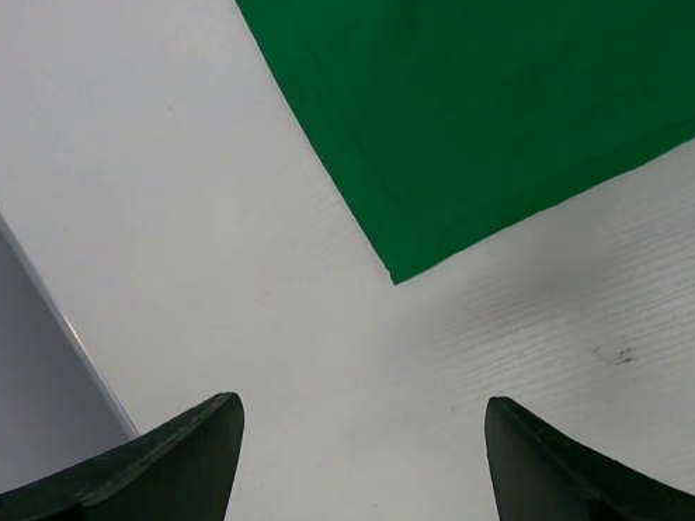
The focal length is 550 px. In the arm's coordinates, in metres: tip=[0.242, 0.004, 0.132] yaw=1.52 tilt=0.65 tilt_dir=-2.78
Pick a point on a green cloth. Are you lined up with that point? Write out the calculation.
Green cloth: pixel (455, 115)
Where the gripper would land if lowered straight down: (447, 308)
Offset right in the picture ≈ 0.003 m
Offset up in the picture ≈ 0.084 m
Picture right, in the arm's axes = (cos(yaw), sin(yaw)) = (cos(1.52), sin(1.52)) = (0.051, 0.999)
Picture up, in the arm's axes = (-sin(yaw), cos(yaw)) = (-0.999, 0.051)
Move = offset right · picture right + offset up · picture up = 0.003 · (0.051, 0.999) + 0.084 · (-0.999, 0.051) = (-0.084, 0.007) m
New position = tip + move = (0.242, 0.004) + (-0.084, 0.007) = (0.158, 0.011) m
Length of the move = √((-0.084)² + 0.007²) = 0.084 m
Lined up (within 0.02 m)? 0.084 ≥ 0.02, so no
